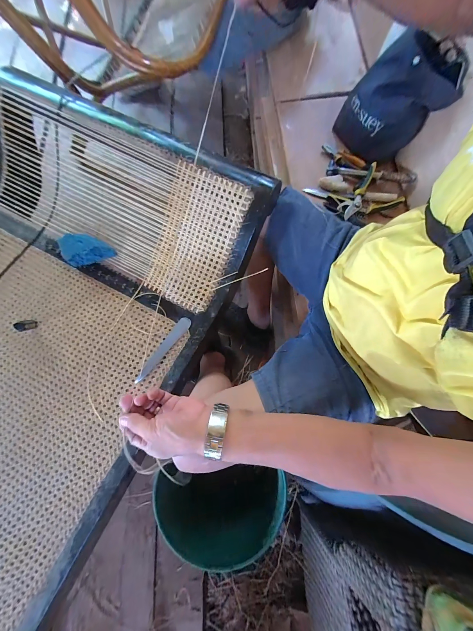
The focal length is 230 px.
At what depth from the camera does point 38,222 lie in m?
0.612

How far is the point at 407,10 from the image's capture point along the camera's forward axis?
297 mm

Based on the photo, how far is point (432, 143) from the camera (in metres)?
0.607

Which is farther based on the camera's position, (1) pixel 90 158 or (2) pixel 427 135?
(2) pixel 427 135

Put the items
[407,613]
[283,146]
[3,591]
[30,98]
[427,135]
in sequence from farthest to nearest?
[283,146]
[427,135]
[30,98]
[3,591]
[407,613]

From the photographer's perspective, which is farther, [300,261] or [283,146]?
[283,146]

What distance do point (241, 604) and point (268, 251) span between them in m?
1.164

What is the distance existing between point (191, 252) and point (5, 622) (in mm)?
791

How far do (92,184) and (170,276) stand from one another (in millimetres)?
301

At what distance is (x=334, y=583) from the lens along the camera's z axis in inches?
18.65

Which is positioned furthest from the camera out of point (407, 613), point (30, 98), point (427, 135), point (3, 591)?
point (427, 135)

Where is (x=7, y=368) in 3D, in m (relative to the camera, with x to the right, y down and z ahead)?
(-0.535, 0.124, 0.527)

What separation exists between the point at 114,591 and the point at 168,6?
2.113 metres

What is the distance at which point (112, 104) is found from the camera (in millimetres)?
1078

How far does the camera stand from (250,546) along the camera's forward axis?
1.554 feet

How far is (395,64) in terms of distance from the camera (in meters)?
0.541

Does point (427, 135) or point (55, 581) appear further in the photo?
point (427, 135)

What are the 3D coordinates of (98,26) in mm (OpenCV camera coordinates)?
(-360, -755, 590)

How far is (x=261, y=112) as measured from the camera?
0.866 meters

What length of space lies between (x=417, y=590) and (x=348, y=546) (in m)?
0.131

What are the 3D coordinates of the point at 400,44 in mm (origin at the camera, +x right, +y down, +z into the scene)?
(389, -643, 536)

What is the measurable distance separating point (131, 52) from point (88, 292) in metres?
0.679

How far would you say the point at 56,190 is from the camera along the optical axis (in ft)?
1.958
